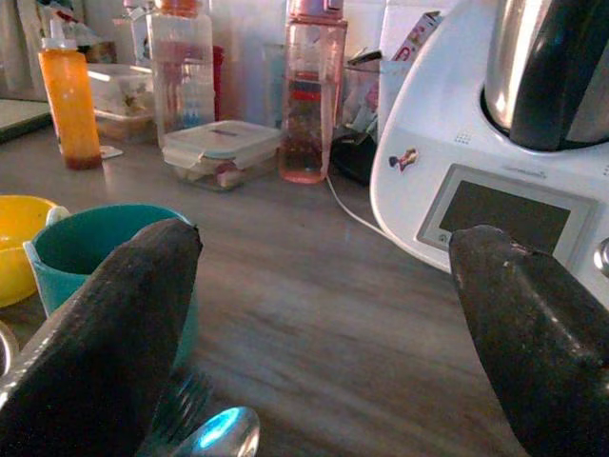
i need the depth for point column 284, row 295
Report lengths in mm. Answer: approximately 307 millimeters
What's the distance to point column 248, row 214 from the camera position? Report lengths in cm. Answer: approximately 43.2 centimeters
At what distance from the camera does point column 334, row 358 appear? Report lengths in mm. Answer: approximately 251 millimeters
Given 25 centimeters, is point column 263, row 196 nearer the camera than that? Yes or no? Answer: no
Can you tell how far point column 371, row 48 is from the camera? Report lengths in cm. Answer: approximately 59.8 centimeters
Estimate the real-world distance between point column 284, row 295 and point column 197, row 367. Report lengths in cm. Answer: approximately 9.3 centimeters
